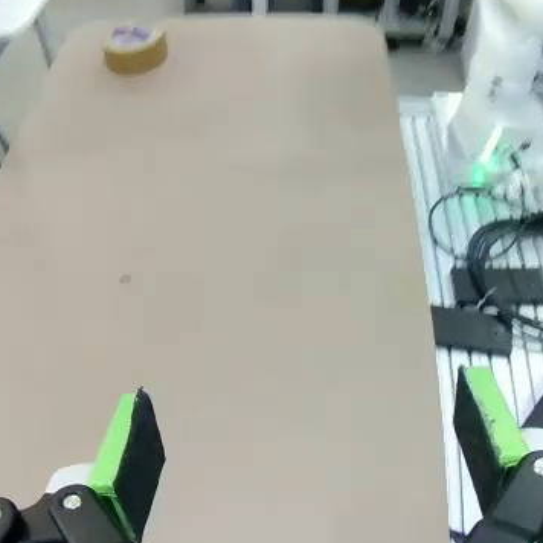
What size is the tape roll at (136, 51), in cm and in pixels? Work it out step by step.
Real size ≈ 10.5 cm
Opposite edges: (104, 50), (167, 50)
Size in pixels = 167 − 104 = 63 px
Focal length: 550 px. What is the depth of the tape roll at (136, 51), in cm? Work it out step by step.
Distance = focal length × real size ÷ size in pixels = 550 × 10.5 ÷ 63 = 91.7 cm
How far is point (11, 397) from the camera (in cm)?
55.4
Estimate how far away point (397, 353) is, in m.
0.574
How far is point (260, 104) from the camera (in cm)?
82.9
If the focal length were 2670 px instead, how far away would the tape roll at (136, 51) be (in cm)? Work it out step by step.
Distance = focal length × real size ÷ size in pixels = 2670 × 10.5 ÷ 63 = 445.0 cm
